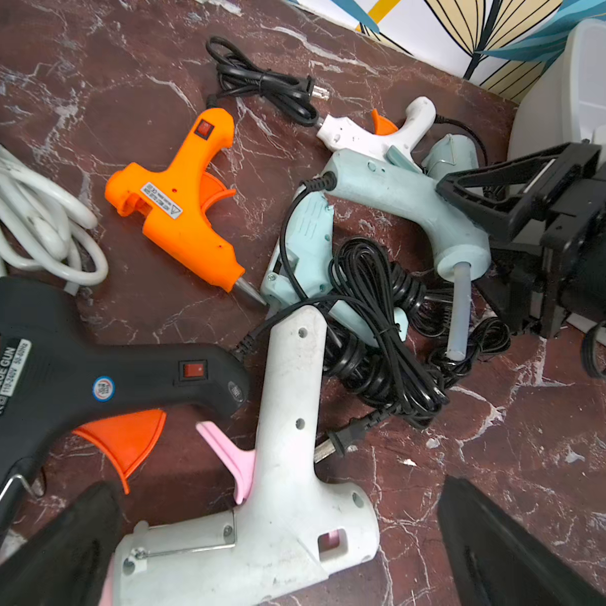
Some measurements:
Q1. With y measured upward from the image's bottom edge, which of the pink trigger near (237, 459) or the orange glue gun near (173, 196) comes first when sorting by y descending?
A1. The orange glue gun.

Q2. A box must be placed so both the pink trigger near (237, 459) and the black glue gun near (59, 382) are to its left in the image. Which one should it sit just beside, the black glue gun near (59, 382) or the pink trigger near (237, 459)?
A2. The pink trigger.

Q3. Of the pink trigger near (237, 459) or the black glue gun near (59, 382), which would a left-moving sweep hit last?
A3. The black glue gun.

Q4. In top-left-origin pixel coordinates, is the y of the orange glue gun near (173, 196) minus the y of the black glue gun near (59, 382) negative or positive?
A4. Negative.

Q5. On a centred gripper, which side is a bumper pad against the orange glue gun near (173, 196) least needed, right or left?
A5. Right.

